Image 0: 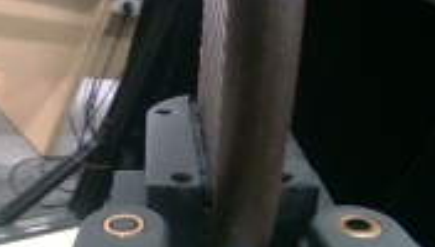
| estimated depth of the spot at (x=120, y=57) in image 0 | 6.3 ft |
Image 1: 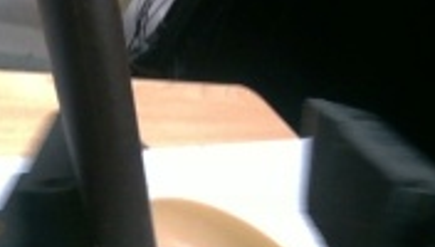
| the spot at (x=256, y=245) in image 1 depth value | 0.5 ft |
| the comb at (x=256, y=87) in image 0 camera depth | 0.2 ft |
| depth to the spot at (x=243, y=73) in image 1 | 4.7 ft |
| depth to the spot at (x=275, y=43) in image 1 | 4.5 ft |
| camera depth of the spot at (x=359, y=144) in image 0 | 4.0 ft |
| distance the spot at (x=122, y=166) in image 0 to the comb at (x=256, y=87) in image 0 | 5.0 ft |
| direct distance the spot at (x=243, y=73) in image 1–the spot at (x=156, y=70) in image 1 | 0.9 ft |
